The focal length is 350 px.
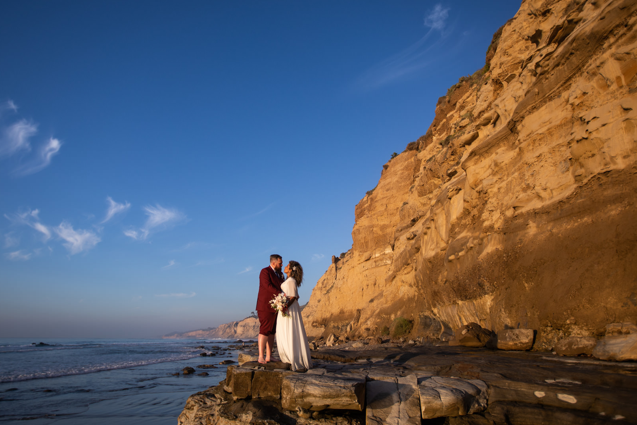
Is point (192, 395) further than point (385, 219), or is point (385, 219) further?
point (385, 219)

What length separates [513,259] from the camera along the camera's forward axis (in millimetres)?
10678

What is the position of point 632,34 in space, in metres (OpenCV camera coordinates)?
(6.90, -3.95, 7.98)

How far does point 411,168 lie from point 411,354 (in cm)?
2459

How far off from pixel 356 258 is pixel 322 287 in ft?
48.5

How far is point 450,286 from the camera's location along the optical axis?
46.7ft

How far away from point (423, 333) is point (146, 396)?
1142 cm

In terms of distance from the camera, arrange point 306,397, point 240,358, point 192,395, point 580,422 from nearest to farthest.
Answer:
point 580,422
point 306,397
point 192,395
point 240,358

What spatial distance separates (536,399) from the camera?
186 inches

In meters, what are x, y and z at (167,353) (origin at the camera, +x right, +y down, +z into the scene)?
(-17.67, 16.30, 40.50)

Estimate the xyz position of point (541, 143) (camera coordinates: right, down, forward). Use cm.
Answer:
(659, -207, 1070)

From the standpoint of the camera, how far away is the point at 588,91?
910 cm

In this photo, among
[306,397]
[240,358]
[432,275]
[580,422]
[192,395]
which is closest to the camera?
[580,422]

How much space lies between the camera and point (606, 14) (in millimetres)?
8417

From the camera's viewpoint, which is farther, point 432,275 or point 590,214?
point 432,275

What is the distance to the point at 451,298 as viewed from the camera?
1415cm

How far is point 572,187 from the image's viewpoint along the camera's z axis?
30.3ft

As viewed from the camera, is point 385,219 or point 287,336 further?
point 385,219

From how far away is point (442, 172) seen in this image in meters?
21.4

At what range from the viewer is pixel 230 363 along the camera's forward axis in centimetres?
2503

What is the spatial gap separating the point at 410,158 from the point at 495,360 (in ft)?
89.1

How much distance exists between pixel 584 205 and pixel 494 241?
11.2ft

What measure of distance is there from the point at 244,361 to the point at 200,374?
14.5m
